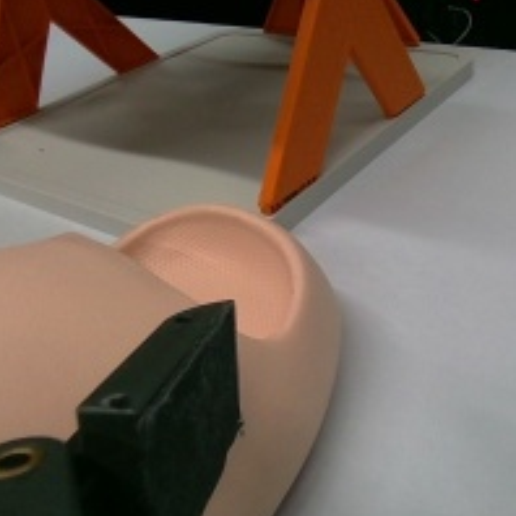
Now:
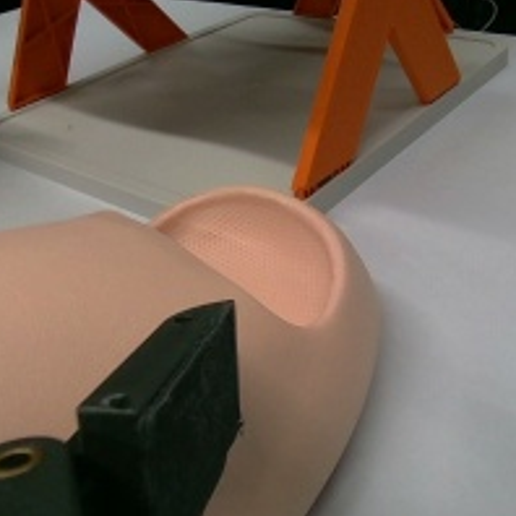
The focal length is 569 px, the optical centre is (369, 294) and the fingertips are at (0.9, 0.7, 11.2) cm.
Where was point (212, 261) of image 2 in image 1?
[174, 280]
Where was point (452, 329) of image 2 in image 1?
[416, 337]
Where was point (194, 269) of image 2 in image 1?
[155, 288]
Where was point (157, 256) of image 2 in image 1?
[118, 277]
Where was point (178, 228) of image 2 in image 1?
[142, 248]
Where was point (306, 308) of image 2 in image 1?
[265, 322]
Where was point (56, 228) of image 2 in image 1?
[18, 251]
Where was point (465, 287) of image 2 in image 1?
[429, 296]
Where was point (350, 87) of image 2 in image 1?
[312, 103]
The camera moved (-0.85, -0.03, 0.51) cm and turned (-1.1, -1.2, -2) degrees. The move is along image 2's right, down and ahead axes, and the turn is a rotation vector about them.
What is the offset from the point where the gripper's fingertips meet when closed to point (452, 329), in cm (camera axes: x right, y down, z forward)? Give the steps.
Same point in image 1: (416, 337)
Lens distortion: small
Without the rotation = (416, 337) rotated by (1.1, 1.2, 2) degrees = (427, 328)
Disparity in x = 427 - 452 = -25 px
Pixels from centre = 427 - 369 = 58 px
Depth = (focal length * move right - pixels from centre * move ahead) / disparity = (569 * (-0.85) - 58 * 0.51) / (-25) = (-483.65 - 29.58) / (-25) = -513.23 / (-25) = 20.5 cm
Right of the camera = (x - centre x) * depth / focal length = (452 - 369) * 20.5 / 569 = 3.0 cm
Down from the camera = (y - centre y) * depth / focal length = (329 - 294) * 20.5 / 569 = 1.3 cm
Offset = (right, down, depth) - fingertips = (3.0, 1.3, 20.5) - (0.9, 0.7, 11.2) = (2.1, 0.6, 9.3) cm
Is that point where the fingertips would close? no
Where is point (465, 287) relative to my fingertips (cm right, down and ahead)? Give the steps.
Same point in image 1: (429, 296)
Lens distortion: small
Without the rotation = (429, 296) rotated by (1.1, 1.2, 2) degrees = (441, 287)
Disparity in x = 441 - 465 = -24 px
Pixels from centre = 441 - 369 = 72 px
Depth = (focal length * move right - pixels from centre * move ahead) / disparity = (569 * (-0.85) - 72 * 0.51) / (-24) = (-483.65 - 36.72) / (-24) = -520.37 / (-24) = 21.7 cm
Right of the camera = (x - centre x) * depth / focal length = (465 - 369) * 21.7 / 569 = 3.7 cm
Down from the camera = (y - centre y) * depth / focal length = (287 - 294) * 21.7 / 569 = -0.3 cm
Offset = (right, down, depth) - fingertips = (3.7, -0.3, 21.7) - (0.9, 0.7, 11.2) = (2.8, -1.0, 10.5) cm
Is that point where the fingertips would close? no
